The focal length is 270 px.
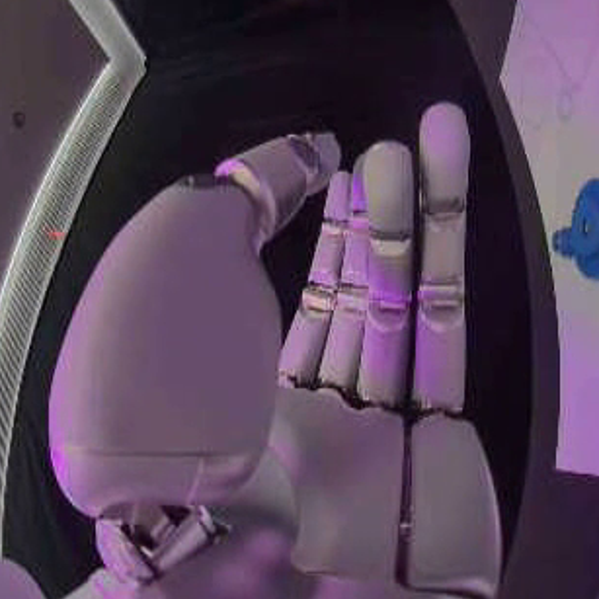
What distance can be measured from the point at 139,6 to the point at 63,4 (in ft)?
1.689

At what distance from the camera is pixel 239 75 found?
0.868m

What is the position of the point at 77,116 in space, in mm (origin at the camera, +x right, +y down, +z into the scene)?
(-1244, -777, 973)

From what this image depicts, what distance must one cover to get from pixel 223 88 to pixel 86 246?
33.40 inches

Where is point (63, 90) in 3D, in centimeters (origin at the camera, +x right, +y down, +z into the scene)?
(-130.1, -87.2, 86.8)

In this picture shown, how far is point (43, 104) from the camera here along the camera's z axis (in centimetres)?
78.7

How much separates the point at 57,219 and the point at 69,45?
86.6cm

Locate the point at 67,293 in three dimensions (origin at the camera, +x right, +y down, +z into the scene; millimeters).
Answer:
(-1045, 31, 911)

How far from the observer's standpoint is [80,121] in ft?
3.227

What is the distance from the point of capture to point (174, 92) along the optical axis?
100.6cm

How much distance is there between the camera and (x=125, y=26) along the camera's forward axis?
3.586 feet

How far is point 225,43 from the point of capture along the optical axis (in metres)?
0.947

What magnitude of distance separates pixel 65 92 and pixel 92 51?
0.310 m

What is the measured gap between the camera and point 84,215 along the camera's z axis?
39.59 inches

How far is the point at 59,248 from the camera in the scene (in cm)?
97.2

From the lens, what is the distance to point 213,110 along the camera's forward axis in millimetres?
873

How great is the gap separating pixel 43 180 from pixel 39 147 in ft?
0.485

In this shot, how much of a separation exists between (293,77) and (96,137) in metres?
1.182

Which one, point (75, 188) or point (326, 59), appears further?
point (75, 188)
